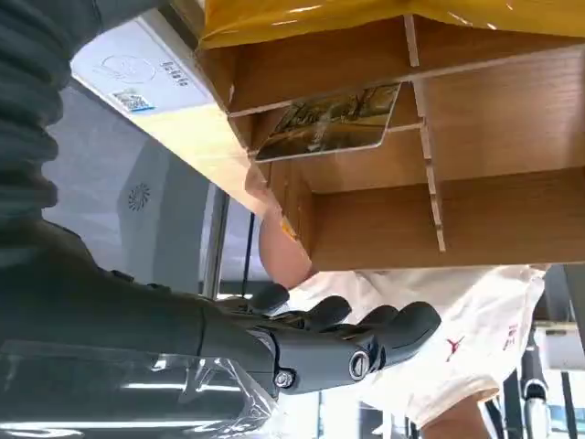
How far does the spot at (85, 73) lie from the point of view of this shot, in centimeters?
approximately 26.3 centimeters
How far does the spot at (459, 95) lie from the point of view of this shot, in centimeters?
approximately 21.3 centimeters
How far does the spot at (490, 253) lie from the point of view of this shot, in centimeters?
approximately 24.1 centimeters
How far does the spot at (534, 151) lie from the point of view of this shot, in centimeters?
approximately 23.6 centimeters
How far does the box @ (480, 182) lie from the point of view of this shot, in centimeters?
approximately 26.3 centimeters
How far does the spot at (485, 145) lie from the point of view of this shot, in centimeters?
approximately 24.0 centimeters
